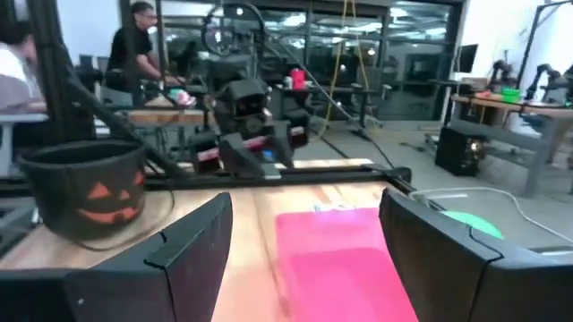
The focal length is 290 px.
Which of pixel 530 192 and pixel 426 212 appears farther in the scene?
pixel 530 192

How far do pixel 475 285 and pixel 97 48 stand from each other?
4111 mm

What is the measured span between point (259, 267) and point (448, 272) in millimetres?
371

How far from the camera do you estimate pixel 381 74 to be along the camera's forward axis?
16.570 ft

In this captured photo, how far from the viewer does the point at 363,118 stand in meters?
4.98

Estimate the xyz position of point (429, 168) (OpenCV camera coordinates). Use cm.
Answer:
(167.5, 12.2, 336.2)

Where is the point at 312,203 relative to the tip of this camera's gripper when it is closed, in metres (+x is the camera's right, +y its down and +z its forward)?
(0.049, 0.077, 0.506)

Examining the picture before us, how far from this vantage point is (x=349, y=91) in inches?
188.48

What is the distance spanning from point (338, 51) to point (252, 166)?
4.79 metres

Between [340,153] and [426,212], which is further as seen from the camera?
[340,153]

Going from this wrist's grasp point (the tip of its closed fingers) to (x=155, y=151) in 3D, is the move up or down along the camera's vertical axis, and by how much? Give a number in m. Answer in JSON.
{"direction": "up", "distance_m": 0.032}

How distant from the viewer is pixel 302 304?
1.156ft

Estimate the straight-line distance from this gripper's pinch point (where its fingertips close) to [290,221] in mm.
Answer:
328

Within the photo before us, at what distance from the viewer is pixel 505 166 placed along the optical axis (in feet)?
10.71

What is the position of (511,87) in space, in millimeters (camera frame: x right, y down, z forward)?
(2493, -778, 3164)

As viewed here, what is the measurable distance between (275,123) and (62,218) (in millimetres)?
340

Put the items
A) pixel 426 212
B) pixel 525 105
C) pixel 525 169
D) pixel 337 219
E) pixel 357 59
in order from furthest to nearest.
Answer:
pixel 357 59 → pixel 525 169 → pixel 525 105 → pixel 337 219 → pixel 426 212

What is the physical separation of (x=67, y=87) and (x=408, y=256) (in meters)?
0.66

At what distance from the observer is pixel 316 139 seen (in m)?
4.24

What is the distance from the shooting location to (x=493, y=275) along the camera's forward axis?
60 mm

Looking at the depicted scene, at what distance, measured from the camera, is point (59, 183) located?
0.40m

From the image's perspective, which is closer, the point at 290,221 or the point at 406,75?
the point at 290,221

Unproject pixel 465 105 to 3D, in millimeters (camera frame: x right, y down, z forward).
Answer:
(2155, -622, 3453)

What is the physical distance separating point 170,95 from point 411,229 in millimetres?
1900

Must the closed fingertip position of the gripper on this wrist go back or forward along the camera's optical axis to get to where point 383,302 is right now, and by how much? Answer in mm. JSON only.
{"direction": "forward", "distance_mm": 250}

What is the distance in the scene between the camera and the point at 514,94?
2865 millimetres

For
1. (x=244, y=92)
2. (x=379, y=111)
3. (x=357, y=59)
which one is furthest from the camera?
(x=379, y=111)
